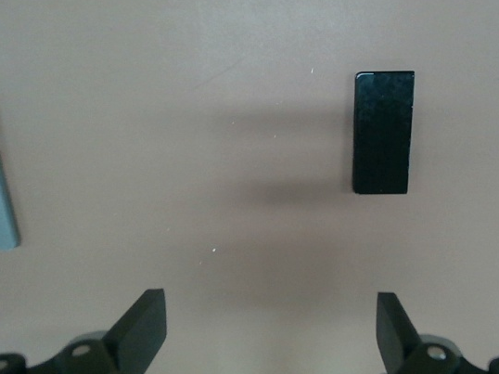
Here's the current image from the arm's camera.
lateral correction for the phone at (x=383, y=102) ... Right.
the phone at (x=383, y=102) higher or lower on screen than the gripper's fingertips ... Higher.
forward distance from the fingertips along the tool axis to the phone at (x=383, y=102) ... 29.0 centimetres.
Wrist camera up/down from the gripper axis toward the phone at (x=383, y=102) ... Up.
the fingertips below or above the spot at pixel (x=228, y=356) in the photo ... Above.
